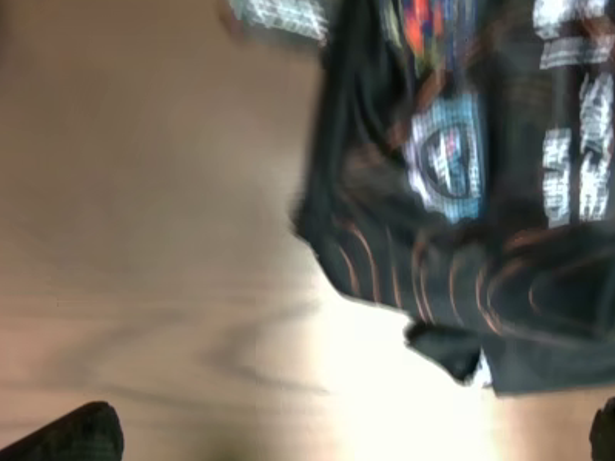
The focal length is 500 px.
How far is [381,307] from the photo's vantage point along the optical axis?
271 millimetres

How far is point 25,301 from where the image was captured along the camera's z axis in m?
0.28

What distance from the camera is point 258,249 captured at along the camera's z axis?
0.858 feet

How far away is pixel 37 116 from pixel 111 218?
0.181 ft

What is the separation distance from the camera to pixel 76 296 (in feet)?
0.91

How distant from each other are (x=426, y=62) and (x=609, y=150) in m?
0.10

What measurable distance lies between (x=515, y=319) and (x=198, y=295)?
17.2 cm

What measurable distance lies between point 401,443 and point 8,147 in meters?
0.27

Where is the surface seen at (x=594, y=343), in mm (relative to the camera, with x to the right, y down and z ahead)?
(163, 64, 266)

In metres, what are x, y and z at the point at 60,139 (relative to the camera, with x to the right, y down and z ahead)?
(-0.113, -0.042, 0.245)

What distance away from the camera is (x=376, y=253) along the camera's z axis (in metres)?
0.26

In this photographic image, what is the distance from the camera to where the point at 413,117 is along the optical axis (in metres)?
0.23

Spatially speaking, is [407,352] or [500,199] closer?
[500,199]

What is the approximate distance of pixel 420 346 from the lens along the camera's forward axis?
0.28 m

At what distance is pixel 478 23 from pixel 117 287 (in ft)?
0.72

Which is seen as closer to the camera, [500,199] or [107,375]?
[500,199]

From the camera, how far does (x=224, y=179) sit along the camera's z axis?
0.25 metres

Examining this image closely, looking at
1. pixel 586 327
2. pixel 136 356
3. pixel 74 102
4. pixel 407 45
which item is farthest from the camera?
pixel 136 356

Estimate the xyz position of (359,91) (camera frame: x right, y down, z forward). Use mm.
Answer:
(24, -62, 225)

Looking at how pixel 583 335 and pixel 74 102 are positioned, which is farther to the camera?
pixel 583 335

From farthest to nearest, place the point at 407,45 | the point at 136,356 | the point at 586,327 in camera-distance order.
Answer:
the point at 136,356 > the point at 586,327 > the point at 407,45

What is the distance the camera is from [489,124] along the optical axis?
22.7 cm

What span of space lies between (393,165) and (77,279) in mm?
175
